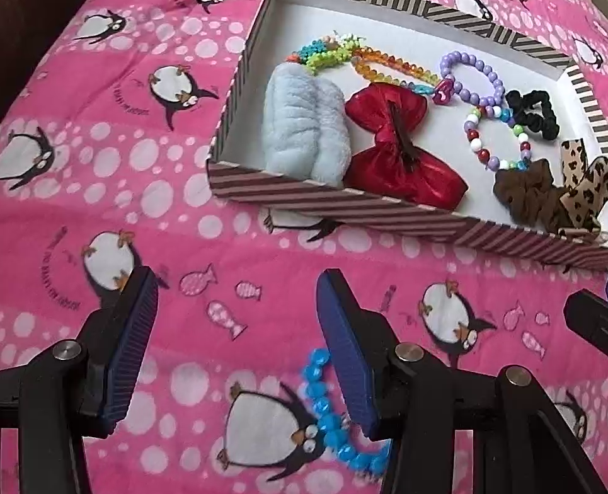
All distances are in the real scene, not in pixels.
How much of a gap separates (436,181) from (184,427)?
0.200m

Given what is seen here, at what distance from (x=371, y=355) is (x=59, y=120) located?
25.3cm

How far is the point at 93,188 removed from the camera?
210 mm

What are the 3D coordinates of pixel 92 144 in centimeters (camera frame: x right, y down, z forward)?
(-13.6, -6.4, 22.0)

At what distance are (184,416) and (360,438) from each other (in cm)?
8.8

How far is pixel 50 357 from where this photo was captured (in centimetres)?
6.9

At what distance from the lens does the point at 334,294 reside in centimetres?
10.9

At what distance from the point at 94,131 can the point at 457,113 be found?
10.77 inches

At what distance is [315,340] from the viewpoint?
7.88 inches

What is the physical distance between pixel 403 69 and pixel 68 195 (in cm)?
27.0

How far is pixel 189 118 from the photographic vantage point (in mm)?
243

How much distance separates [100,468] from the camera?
15.2 centimetres

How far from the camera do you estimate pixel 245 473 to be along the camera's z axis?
0.549ft

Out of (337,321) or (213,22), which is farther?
(213,22)

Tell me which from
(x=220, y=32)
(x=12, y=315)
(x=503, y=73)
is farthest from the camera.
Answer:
(x=503, y=73)

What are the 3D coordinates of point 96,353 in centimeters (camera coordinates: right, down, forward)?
(-4.4, 2.5, 7.5)

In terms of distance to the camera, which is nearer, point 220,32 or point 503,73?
point 220,32

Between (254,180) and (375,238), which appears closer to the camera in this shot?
(254,180)

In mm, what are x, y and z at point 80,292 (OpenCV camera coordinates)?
(-119, 29, 186)

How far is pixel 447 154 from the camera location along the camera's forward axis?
263mm

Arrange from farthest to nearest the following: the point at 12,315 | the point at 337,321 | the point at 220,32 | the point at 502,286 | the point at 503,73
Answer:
the point at 503,73 → the point at 220,32 → the point at 502,286 → the point at 12,315 → the point at 337,321

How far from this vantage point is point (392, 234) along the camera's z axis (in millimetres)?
231

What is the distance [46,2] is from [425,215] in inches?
21.03
